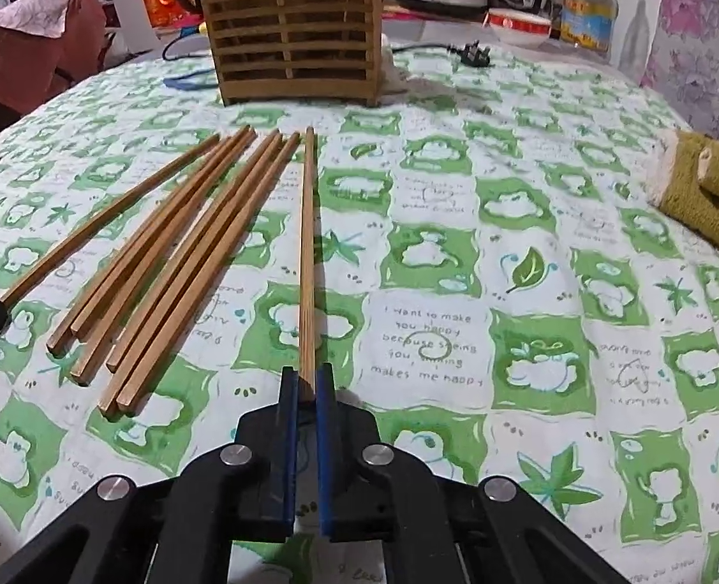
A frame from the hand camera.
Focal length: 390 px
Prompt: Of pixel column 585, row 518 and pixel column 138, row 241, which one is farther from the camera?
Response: Pixel column 138, row 241 is more distant.

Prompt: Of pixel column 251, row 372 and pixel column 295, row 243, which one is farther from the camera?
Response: Pixel column 295, row 243 is more distant.

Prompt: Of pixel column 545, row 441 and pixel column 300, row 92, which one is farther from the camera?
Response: Pixel column 300, row 92 is more distant.

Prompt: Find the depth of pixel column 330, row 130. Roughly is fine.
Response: It's 266 millimeters away.

